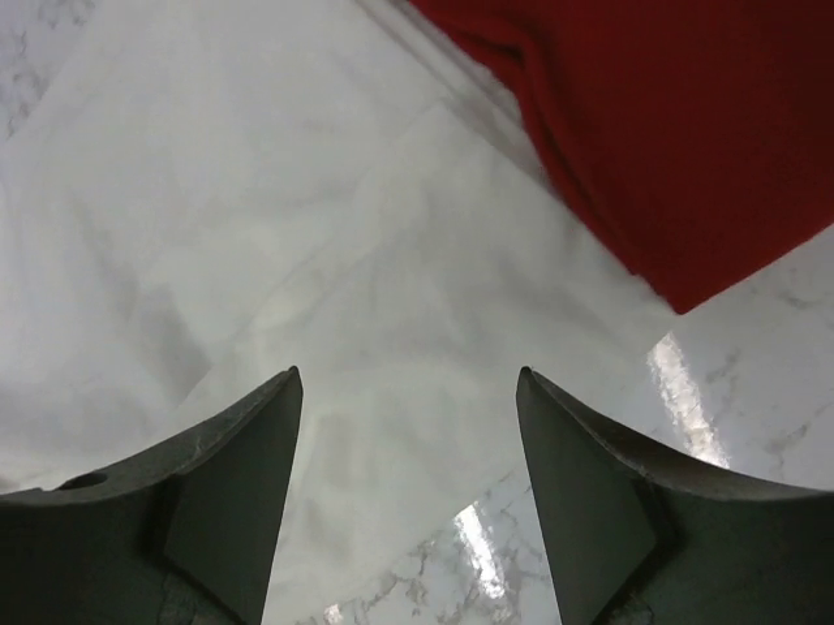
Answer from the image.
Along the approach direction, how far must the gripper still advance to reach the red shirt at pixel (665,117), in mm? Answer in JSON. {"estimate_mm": 82}
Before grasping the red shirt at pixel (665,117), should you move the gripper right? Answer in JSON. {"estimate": true}
